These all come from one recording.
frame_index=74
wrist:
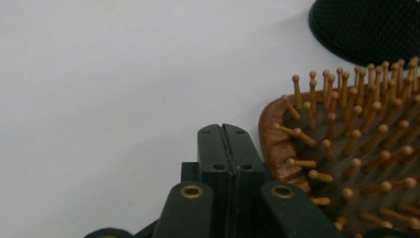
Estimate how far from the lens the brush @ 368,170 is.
approx. 9.8 cm
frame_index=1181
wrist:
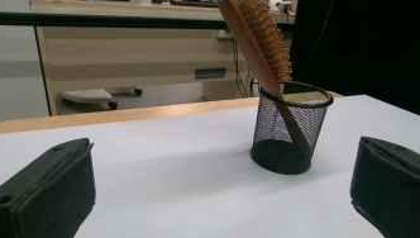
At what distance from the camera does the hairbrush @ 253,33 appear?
approx. 29.1 cm
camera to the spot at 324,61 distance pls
approx. 153.6 cm
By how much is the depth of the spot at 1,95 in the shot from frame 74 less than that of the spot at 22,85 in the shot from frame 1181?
106.4 cm
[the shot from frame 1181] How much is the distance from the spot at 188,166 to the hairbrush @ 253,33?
approx. 17.5 cm
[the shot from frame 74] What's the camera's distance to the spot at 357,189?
approx. 9.6 cm
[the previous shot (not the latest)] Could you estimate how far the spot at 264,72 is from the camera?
approx. 16.8 cm
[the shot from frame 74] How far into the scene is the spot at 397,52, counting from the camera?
approx. 16.7 cm
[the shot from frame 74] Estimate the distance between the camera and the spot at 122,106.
approx. 15.2 cm
